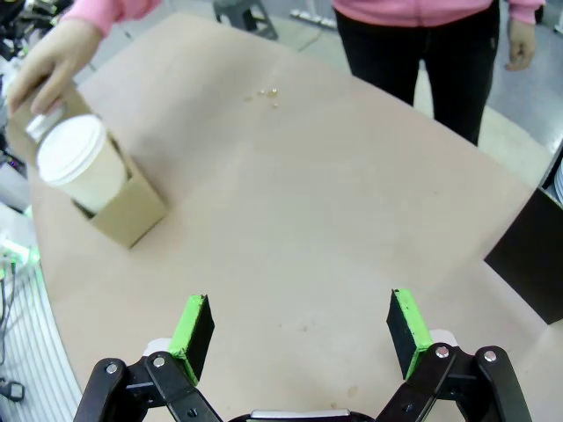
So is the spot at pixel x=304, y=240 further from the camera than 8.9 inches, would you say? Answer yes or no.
yes

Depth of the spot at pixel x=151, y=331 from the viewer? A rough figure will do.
14 inches

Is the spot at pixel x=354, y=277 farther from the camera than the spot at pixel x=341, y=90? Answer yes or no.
no

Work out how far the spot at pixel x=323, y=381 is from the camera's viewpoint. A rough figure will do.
11 inches

